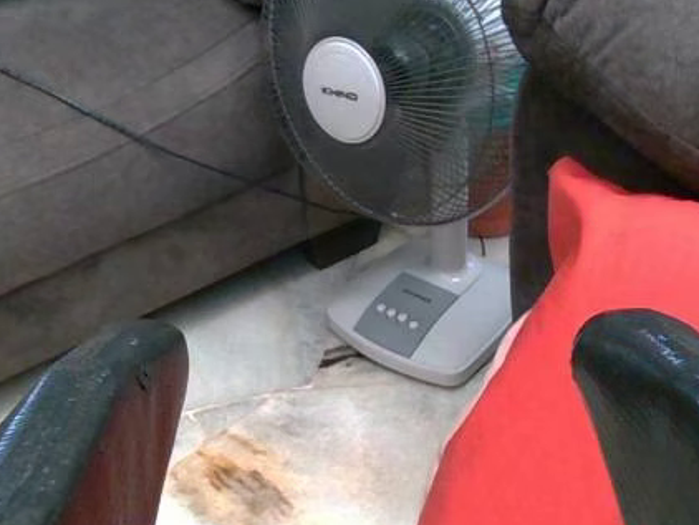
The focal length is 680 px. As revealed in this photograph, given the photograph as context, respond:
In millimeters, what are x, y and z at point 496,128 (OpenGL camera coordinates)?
(136, 124, -636)

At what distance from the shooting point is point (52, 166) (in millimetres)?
694

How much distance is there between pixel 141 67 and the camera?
2.403 feet

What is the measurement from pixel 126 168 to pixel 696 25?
1.855 ft

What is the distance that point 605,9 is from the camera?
395 mm

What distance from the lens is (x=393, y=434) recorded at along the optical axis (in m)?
0.79

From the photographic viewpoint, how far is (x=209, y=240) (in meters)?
0.87

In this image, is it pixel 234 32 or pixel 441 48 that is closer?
pixel 441 48

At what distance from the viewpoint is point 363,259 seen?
1049 millimetres

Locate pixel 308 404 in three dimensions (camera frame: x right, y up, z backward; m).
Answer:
(-0.052, -0.180, -0.836)

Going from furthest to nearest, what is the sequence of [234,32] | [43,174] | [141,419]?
[234,32] → [43,174] → [141,419]

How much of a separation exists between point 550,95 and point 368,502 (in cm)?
47.4

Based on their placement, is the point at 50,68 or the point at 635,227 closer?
the point at 635,227

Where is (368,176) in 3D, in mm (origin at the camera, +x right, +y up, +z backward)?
(19, 86, -687)

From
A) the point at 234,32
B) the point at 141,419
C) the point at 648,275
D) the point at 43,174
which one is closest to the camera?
the point at 141,419

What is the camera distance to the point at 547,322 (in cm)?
38.1

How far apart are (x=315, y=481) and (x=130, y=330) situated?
0.70 m

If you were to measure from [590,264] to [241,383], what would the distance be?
0.59 metres

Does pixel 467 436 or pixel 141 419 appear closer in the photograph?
pixel 141 419

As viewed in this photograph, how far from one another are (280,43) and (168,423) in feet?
2.16

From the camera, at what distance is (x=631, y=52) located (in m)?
0.39

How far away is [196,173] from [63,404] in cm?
74.0

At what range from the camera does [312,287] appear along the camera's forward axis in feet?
3.33
